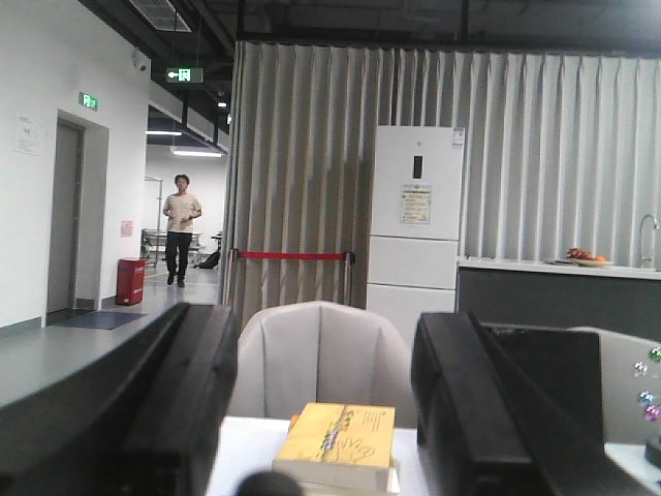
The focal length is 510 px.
Could you work out the distance between the spot at pixel (535,468) and the spot at pixel (139,454)? (in metres) Tell me briefly. -> Around 0.056 m.
Could you work out the distance between the spot at pixel (560,471) and the spot at pixel (52,416)? (in metres) Tell me briefly. -> Around 0.071 m.
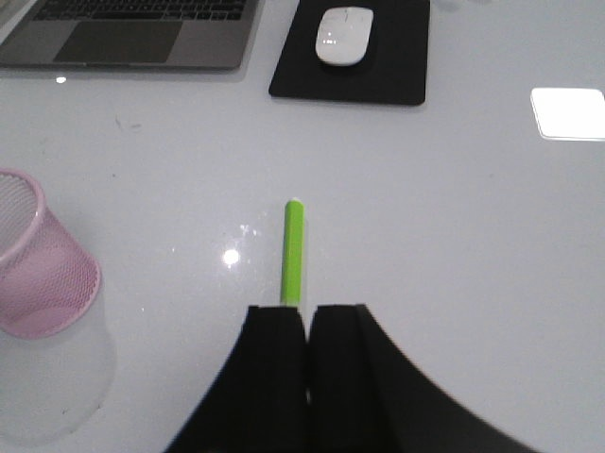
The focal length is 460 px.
Could you work out the distance between the spot at pixel (518,322) and the spot at pixel (233,77)? (in metres) Tell me briefly. -> Around 0.375 m.
Could you work out the distance between the spot at pixel (29,290) and the spot at pixel (331,345)? (in metres) Tell me briefly. -> Around 0.278 m.
